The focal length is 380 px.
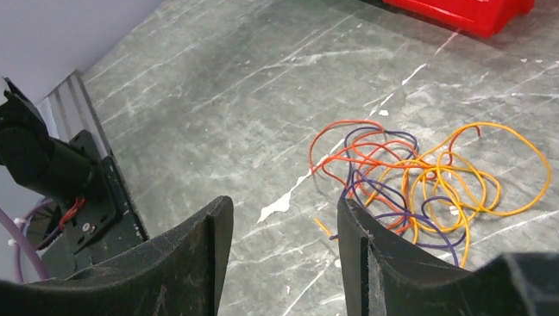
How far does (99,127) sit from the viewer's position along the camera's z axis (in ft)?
1.85

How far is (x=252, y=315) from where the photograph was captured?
30.2 cm

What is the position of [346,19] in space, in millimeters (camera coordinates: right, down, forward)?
(77, -160, 428)

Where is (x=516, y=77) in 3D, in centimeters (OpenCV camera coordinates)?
(19.5, -6.7, 29.6)

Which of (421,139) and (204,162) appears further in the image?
(204,162)

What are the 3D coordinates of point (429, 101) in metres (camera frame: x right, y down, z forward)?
(0.132, -0.050, 0.323)

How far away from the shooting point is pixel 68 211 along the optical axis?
46.1 cm

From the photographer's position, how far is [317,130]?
0.37 metres

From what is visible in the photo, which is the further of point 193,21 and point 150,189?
point 193,21

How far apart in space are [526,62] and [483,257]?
17.1 centimetres

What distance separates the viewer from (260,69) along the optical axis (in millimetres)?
455

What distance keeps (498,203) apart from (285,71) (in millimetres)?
265

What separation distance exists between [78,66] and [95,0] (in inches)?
4.86

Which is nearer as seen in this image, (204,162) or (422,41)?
(422,41)

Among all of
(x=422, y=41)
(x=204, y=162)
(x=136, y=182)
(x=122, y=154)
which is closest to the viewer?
(x=422, y=41)

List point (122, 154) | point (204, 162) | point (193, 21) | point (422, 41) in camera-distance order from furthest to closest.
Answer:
point (193, 21)
point (122, 154)
point (204, 162)
point (422, 41)

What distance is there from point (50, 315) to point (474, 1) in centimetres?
34.8

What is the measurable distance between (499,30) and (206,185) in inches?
12.44

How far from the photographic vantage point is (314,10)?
0.46 m

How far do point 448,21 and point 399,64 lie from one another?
56 millimetres

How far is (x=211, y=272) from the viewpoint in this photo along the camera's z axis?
113 mm

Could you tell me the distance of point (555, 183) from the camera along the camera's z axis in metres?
0.24

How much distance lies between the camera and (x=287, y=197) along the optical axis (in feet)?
1.12
